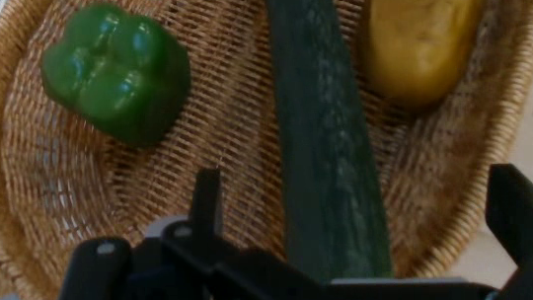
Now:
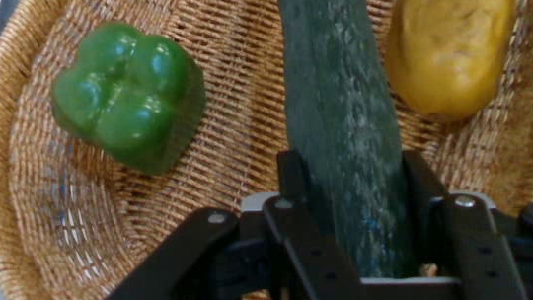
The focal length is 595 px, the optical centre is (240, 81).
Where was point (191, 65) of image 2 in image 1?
[174, 45]
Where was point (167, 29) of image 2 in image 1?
[160, 12]
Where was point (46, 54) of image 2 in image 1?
[43, 31]
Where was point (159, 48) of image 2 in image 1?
[141, 27]
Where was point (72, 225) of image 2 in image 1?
[60, 191]
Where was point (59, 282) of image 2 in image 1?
[42, 242]
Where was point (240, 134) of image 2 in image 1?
[222, 113]
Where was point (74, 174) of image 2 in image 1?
[65, 144]
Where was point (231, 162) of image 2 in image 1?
[212, 138]
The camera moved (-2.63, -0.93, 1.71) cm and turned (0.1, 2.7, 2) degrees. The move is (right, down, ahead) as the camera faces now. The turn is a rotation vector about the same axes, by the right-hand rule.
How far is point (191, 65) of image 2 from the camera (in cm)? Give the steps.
Same point in image 1: (174, 45)
Lens distortion: small
With the camera's turn undone = (174, 45) rotated by (-0.1, -2.7, -2) degrees = (144, 49)
Shift in x = 144 - 191 = -47 px
Pixels from centre = 144 - 240 = -96 px
Depth = (focal length * move right - pixels from centre * move ahead) / shift = (595 * (-2.63) - (-96) * 1.71) / (-47) = (-1564.85 - (-164.16)) / (-47) = -1400.69 / (-47) = 29.8 cm
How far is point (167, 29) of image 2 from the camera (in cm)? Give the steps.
Same point in image 1: (160, 12)
Lens distortion: small
With the camera's turn undone = (160, 12) rotated by (-0.1, -2.7, -2) degrees = (129, 16)
Shift in x = 129 - 167 = -38 px
Pixels from centre = 129 - 240 = -111 px
Depth = (focal length * move right - pixels from centre * move ahead) / shift = (595 * (-2.63) - (-111) * 1.71) / (-38) = (-1564.85 - (-189.81)) / (-38) = -1375.04 / (-38) = 36.2 cm
